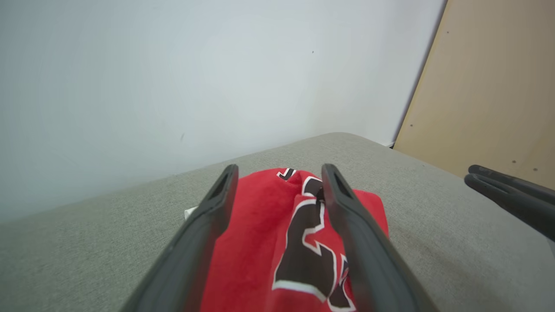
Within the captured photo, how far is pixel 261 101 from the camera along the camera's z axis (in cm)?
53.8

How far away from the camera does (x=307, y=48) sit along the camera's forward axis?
526 millimetres

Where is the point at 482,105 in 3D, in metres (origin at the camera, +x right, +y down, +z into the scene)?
(0.751, -0.218, 0.712)

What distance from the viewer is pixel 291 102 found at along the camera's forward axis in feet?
1.89

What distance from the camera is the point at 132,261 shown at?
17.5 centimetres

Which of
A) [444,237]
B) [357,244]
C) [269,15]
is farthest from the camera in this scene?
[269,15]

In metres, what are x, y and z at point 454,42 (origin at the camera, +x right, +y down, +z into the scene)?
(0.654, -0.454, 0.719)

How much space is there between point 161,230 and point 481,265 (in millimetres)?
379

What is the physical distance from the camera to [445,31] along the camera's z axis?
724 mm

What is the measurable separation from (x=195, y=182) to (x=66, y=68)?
0.856 feet

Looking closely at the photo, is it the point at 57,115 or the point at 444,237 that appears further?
the point at 57,115

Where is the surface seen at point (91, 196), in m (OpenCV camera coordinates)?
(-0.349, 0.059, 0.377)

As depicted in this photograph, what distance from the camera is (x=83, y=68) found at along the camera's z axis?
305 millimetres

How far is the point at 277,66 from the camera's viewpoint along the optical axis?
0.51m

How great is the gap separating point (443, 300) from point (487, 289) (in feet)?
0.23

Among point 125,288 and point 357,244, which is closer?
point 357,244

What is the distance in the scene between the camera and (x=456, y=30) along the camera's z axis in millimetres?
704

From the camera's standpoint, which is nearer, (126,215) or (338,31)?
(126,215)

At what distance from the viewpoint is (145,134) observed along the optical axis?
0.40 meters

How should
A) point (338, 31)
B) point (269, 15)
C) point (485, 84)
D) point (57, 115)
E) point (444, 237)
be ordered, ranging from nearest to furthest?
point (444, 237)
point (57, 115)
point (269, 15)
point (338, 31)
point (485, 84)

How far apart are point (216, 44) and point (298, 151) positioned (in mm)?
285

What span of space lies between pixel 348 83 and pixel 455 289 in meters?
0.61

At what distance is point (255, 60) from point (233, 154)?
9.43 inches
